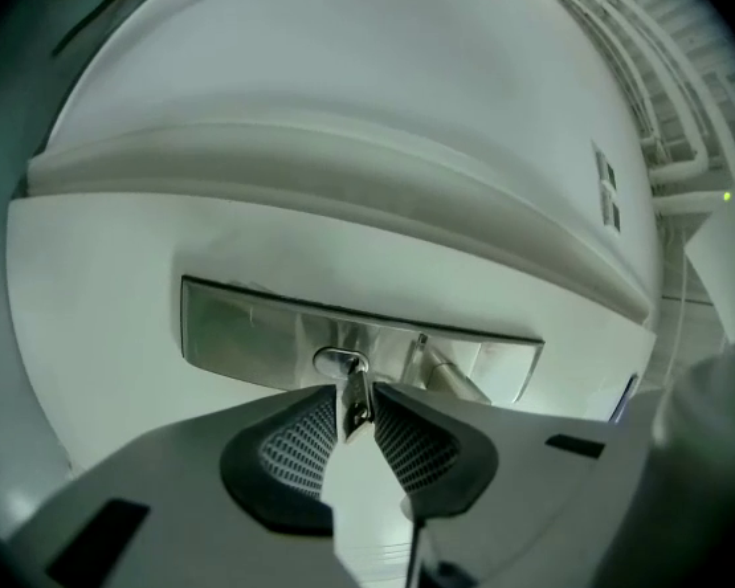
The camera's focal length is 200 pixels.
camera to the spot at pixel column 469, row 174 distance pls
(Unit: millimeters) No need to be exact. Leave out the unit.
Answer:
178
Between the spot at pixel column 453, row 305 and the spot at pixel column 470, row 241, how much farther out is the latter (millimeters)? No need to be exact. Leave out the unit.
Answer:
42
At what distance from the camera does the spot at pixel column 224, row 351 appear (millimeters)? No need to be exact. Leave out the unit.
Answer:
118
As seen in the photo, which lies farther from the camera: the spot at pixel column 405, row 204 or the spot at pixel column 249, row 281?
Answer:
spot at pixel column 405, row 204
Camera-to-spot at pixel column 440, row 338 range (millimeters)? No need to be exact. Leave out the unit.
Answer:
135
